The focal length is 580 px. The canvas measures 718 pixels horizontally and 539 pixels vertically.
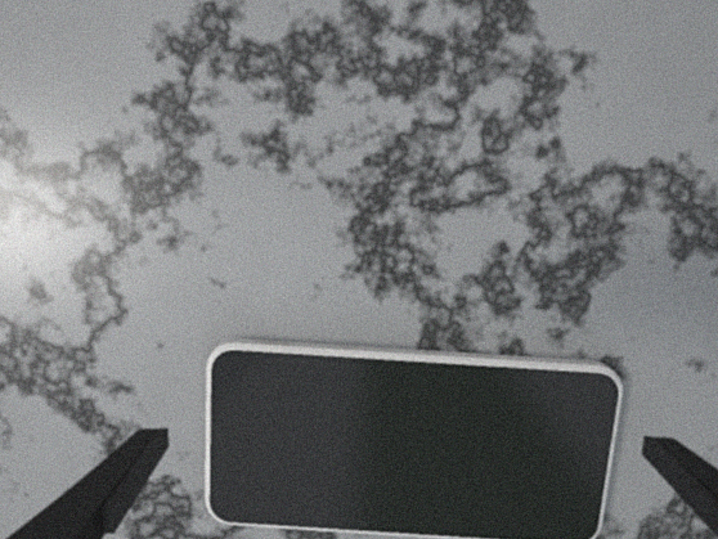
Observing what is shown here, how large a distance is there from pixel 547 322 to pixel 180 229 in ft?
0.432

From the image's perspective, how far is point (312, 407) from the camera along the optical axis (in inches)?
7.92

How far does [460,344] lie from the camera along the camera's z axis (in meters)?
0.205

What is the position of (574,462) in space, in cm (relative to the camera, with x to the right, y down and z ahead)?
(7.6, 6.8, 20.4)

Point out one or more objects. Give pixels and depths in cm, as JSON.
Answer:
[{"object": "phone", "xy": [409, 441], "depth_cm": 20.3}]

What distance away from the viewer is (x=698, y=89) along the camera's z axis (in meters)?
0.188

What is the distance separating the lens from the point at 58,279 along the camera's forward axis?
0.203m

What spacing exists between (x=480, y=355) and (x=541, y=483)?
0.168 ft

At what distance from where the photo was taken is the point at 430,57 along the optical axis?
187mm

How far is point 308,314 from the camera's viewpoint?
0.204m

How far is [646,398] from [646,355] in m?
0.016

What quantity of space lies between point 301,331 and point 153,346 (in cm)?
5.4

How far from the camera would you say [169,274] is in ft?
0.662

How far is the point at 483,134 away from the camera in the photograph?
0.191m

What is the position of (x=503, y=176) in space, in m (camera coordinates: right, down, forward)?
(0.049, -0.031, 0.194)
